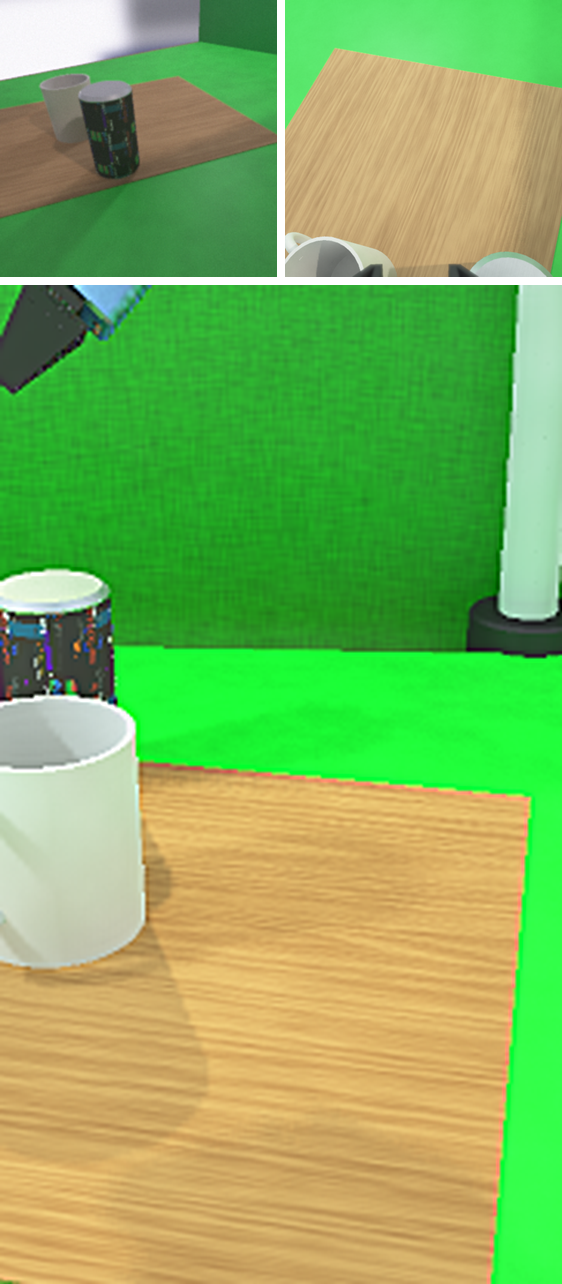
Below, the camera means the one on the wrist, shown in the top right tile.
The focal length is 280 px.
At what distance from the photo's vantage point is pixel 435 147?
0.376 m

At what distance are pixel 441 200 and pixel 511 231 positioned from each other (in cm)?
8.4

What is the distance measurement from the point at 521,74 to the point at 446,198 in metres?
0.205

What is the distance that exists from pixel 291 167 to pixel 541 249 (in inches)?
13.30

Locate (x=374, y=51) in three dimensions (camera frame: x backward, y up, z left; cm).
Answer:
(-47.4, 14.6, 8.2)

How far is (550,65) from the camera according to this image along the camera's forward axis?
0.401 meters

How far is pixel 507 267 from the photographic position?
0.194 m

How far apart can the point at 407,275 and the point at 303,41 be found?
43.8cm

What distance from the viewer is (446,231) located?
328mm

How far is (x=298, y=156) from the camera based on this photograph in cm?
40.9

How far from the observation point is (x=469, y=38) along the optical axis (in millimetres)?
449

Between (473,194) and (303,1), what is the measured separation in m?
0.517

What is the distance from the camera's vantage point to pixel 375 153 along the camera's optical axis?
0.388 metres

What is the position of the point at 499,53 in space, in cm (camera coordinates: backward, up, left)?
(-42.6, 12.6, -11.3)

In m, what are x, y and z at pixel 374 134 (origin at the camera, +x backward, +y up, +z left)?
(-0.402, 0.006, 0.069)

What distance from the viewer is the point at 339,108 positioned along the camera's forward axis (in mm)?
433

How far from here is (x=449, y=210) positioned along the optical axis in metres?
0.338
